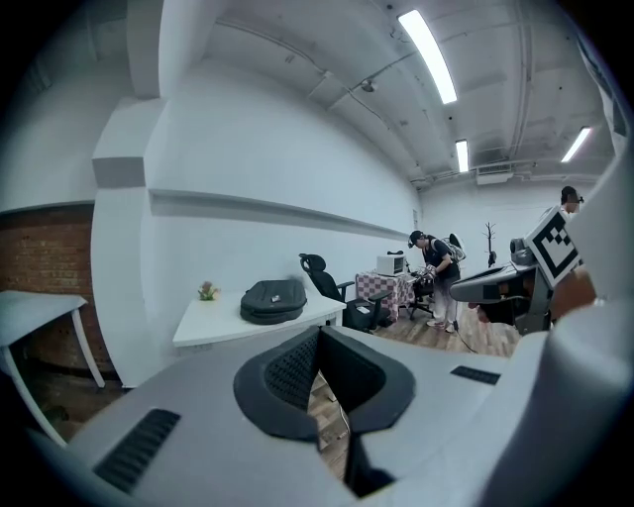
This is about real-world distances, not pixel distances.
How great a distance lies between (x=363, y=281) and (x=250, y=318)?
1.773 m

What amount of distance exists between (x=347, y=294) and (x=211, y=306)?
168.3 cm

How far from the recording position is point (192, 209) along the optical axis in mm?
920

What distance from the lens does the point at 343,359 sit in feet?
0.258

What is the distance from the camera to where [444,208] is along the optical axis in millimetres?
3574

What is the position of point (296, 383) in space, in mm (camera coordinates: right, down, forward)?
(-13, 78, 72)

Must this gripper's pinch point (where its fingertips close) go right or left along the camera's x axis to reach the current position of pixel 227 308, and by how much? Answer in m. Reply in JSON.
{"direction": "left", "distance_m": 0.479}

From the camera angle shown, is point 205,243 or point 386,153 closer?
point 205,243

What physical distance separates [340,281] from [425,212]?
13.454ft

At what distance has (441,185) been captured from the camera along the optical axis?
3560mm

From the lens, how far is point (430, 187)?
12.621 ft

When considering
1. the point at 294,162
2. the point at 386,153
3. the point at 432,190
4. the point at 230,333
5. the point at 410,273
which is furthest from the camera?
the point at 432,190

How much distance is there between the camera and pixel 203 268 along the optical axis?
3.230ft

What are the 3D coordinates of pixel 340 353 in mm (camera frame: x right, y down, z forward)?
(14, 62, 82)

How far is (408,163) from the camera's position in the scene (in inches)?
113.93

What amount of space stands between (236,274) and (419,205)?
518.5cm

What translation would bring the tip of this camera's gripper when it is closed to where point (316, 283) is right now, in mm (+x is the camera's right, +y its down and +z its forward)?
(-23, 201, 1114)

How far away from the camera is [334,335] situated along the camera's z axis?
0.309 ft

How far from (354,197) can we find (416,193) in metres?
3.466

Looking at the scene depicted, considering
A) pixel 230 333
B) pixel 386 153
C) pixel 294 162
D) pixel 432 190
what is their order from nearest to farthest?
pixel 230 333 → pixel 294 162 → pixel 386 153 → pixel 432 190

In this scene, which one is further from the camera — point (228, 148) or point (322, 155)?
point (322, 155)

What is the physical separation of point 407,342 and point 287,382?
1.988 metres

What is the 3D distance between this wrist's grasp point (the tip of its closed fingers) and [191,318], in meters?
0.734

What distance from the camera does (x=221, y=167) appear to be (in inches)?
35.76

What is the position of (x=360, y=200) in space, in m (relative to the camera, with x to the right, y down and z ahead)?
(0.592, -0.748, 2.013)

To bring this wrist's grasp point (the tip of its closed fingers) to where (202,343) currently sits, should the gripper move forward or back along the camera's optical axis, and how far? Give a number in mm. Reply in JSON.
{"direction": "forward", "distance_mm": 281}
